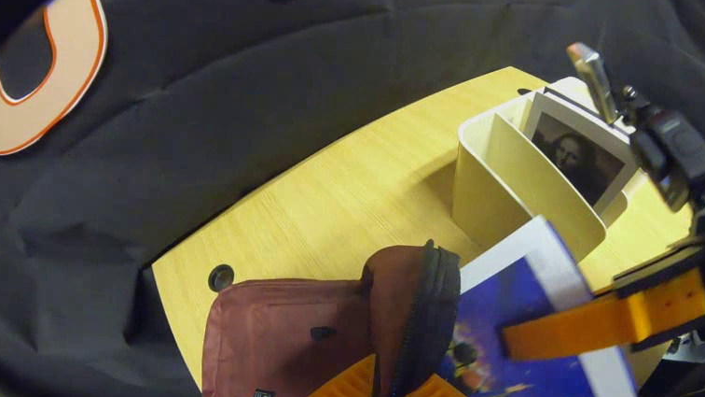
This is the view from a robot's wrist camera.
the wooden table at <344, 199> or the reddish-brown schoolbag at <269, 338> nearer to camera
the reddish-brown schoolbag
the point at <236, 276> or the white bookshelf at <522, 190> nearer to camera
the white bookshelf at <522, 190>
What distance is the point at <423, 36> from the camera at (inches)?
17.8 in
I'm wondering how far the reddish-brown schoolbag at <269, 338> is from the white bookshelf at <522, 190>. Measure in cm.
40.8 cm
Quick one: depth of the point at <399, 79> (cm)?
53.2 cm
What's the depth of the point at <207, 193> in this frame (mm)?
481 mm
